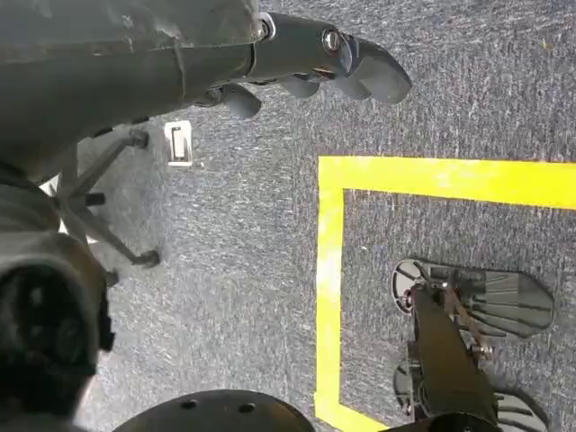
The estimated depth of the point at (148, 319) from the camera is 117 centimeters.
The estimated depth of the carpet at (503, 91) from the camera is 49 centimeters.
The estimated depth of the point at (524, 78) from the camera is 48 centimeters.
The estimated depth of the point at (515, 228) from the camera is 50 centimeters.
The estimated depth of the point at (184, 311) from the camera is 105 centimeters.
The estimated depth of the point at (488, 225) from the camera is 52 centimeters.
